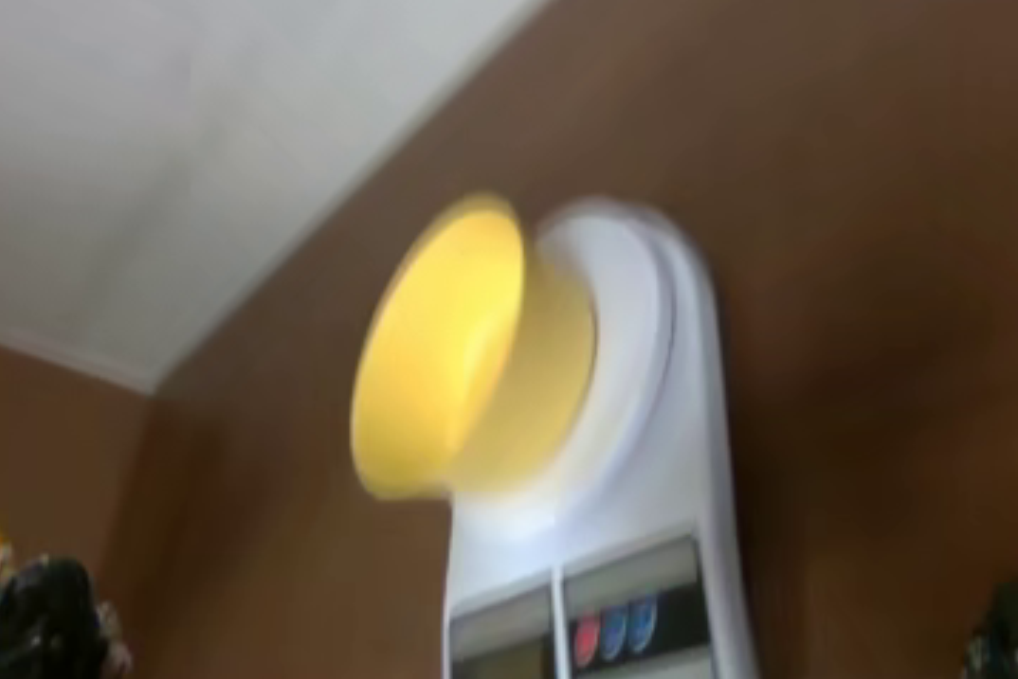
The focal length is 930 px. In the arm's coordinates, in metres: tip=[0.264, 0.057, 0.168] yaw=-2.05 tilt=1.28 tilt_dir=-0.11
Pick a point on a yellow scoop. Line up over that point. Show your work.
Yellow scoop: at (436, 359)
Spot straight below the gripper: right of the picture
Offset right in the picture ≈ -0.228 m
Offset up in the picture ≈ 0.196 m
Picture right, in the arm's axes = (cos(yaw), sin(yaw)) = (cos(-2.05), sin(-2.05)) = (-0.461, -0.887)
Picture up, in the arm's axes = (-sin(yaw), cos(yaw)) = (0.887, -0.461)
Move = offset right * picture right + offset up * picture up = -0.228 * (-0.461, -0.887) + 0.196 * (0.887, -0.461) = (0.279, 0.112) m
New position = tip + move = (0.264, 0.057) + (0.279, 0.112) = (0.543, 0.169) m
Length of the move = sqrt(0.279^2 + 0.112^2) = 0.301 m
Lined up before moving (within 0.02 m)? 0.301 >= 0.02, so no
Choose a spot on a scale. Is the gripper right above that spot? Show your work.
Scale: at (595, 629)
Spot straight below the gripper: right of the picture
Offset right in the picture ≈ -0.167 m
Offset up in the picture ≈ 0.070 m
Picture right, in the arm's axes = (cos(yaw), sin(yaw)) = (cos(-2.05), sin(-2.05)) = (-0.461, -0.887)
Picture up, in the arm's axes = (-sin(yaw), cos(yaw)) = (0.887, -0.461)
Move = offset right * picture right + offset up * picture up = -0.167 * (-0.461, -0.887) + 0.070 * (0.887, -0.461) = (0.139, 0.116) m
New position = tip + move = (0.264, 0.057) + (0.139, 0.116) = (0.403, 0.173) m
Length of the move = sqrt(0.139^2 + 0.116^2) = 0.181 m
Lined up (within 0.02 m)? 0.181 >= 0.02, so no
